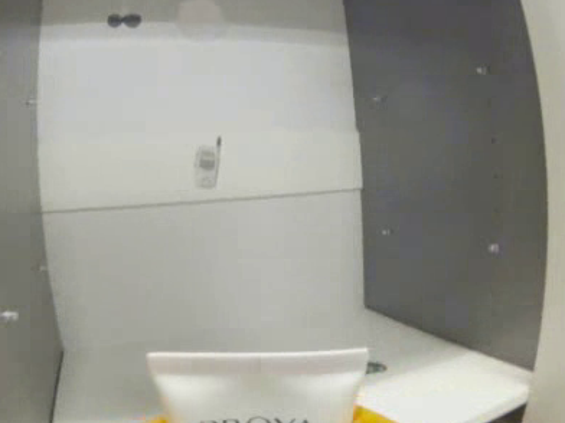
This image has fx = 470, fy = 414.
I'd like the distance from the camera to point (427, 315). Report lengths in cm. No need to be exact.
The camera is 46cm from point (427, 315).
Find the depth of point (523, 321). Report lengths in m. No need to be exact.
It's roughly 0.33m from the lens.
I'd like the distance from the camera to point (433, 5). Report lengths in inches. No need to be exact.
About 15in from the camera.
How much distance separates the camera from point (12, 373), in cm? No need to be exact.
21cm, roughly.
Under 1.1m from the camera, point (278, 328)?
yes
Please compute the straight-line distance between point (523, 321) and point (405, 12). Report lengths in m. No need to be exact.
Roughly 0.36m.
